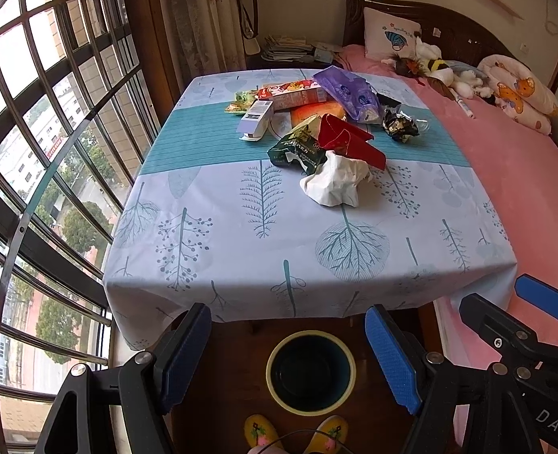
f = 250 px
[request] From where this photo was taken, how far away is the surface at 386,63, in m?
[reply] Depth: 1.17 m.
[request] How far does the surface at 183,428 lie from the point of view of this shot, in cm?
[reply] Approximately 69 cm.
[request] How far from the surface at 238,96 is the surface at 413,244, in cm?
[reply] Looks like 52 cm.
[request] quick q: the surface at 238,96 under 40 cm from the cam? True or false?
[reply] false
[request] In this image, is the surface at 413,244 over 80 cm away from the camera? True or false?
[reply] false
